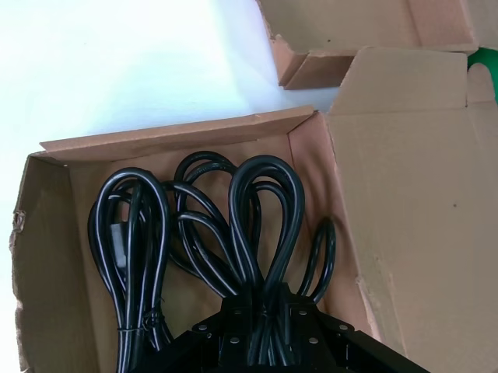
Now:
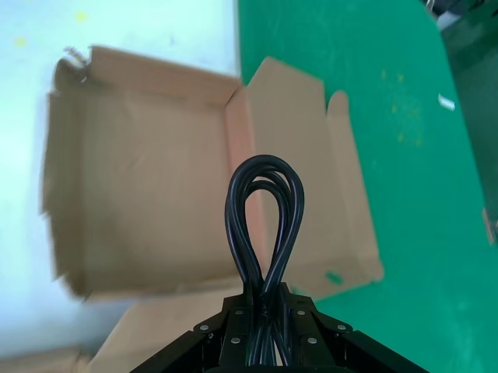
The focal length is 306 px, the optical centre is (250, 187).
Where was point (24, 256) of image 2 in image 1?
[219, 47]
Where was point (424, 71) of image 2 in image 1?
out of view
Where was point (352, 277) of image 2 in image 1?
out of view
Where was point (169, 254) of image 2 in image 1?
[351, 46]
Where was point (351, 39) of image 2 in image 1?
out of view
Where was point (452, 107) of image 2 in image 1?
out of view
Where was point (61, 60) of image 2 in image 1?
out of view
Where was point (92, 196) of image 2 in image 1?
out of view
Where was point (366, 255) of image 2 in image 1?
out of view
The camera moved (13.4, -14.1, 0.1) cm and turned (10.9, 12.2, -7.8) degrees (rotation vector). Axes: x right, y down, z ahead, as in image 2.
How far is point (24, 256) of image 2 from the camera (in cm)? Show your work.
Match in image 1: (219, 47)
Lens distortion: small
With the camera's turn undone = (219, 47) rotated by (-10.9, -12.2, 7.8) degrees = (170, 102)
Disparity in y = 102 - 256 = -154 px
Pixels from centre = 102 - 187 = -85 px
Depth = (focal length * move down - pixels from centre * move ahead) / disparity = (306 * (-14.1) - (-85) * 0.1) / (-154) = (-4314.6 - (-8.5)) / (-154) = -4306.1 / (-154) = 28.0 cm
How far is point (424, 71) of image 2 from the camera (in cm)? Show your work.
Match in image 1: out of view, so can't triangulate
Depth by eye ≈ 69.6 cm
